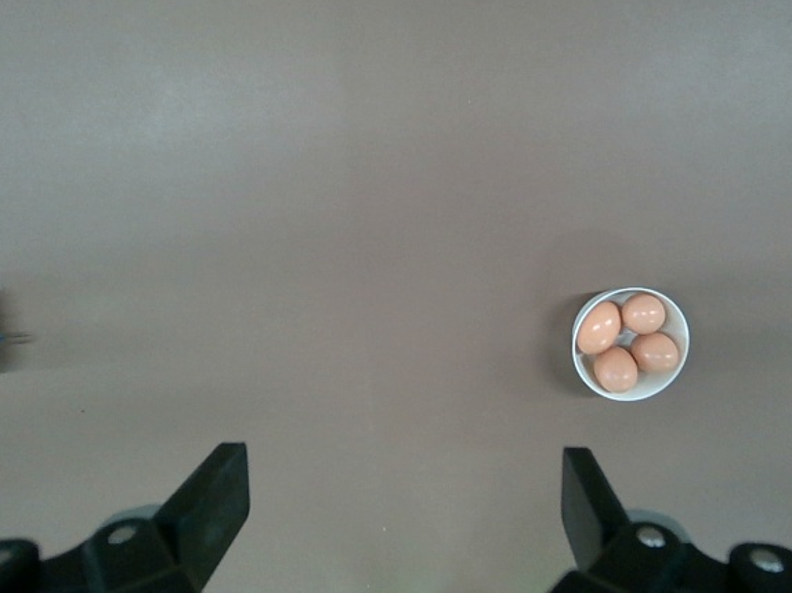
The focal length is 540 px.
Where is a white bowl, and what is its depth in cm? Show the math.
Position in the image: (650, 384)
Endpoints: (630, 288), (630, 400)
Size in the image = 400 − 288 = 112 px
Actual size ≈ 11.6 cm
Distance = focal length × actual size / size in the image = 540 × 11.6 / 112 = 55.9 cm
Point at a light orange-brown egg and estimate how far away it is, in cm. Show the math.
Position in the image: (655, 351)
Endpoints: (632, 354), (678, 351)
Size in the image = √((678 − 632)² + (354 − 351)²) = 46 px
Actual size ≈ 4.4 cm
Distance = focal length × actual size / size in the image = 540 × 4.4 / 46 = 51.7 cm
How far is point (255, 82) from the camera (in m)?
0.531
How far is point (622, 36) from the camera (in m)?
0.530
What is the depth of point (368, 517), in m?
0.615
